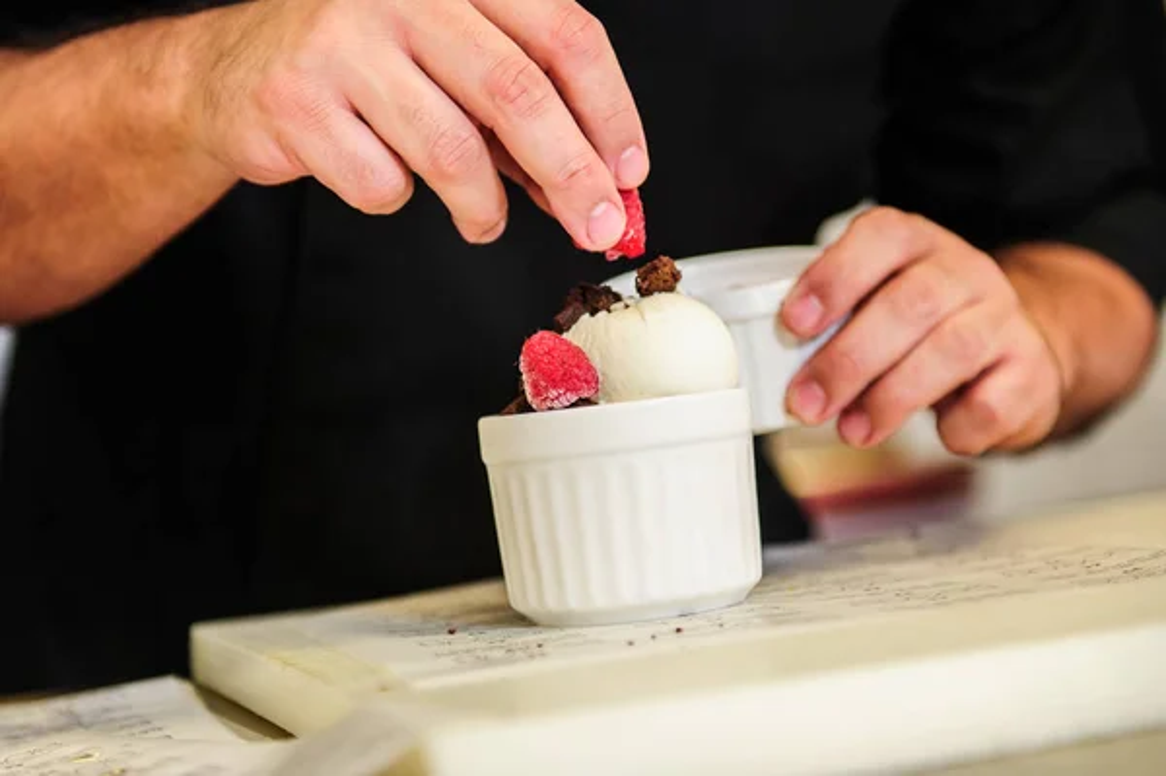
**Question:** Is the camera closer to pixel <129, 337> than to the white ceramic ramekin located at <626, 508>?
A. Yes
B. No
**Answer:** B

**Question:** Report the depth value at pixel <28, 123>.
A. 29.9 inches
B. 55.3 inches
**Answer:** A

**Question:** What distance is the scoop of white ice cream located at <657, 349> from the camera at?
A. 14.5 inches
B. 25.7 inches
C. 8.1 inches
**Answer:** B

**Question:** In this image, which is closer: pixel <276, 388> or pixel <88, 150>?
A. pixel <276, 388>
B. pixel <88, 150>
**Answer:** B

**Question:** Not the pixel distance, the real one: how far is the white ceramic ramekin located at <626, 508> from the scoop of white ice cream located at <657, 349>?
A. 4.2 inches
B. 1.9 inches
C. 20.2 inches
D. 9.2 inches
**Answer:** B

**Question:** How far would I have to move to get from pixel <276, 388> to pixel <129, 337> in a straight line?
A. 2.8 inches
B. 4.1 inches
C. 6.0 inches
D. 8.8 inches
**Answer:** A

